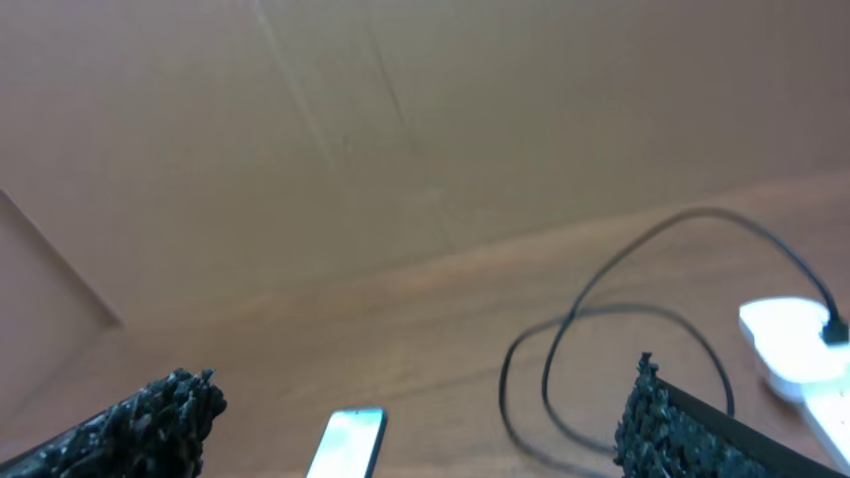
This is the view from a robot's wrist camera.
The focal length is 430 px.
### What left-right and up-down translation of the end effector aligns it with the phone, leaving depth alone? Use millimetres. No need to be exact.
left: 81, then down: 333

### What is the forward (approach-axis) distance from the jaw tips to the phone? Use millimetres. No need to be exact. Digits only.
252

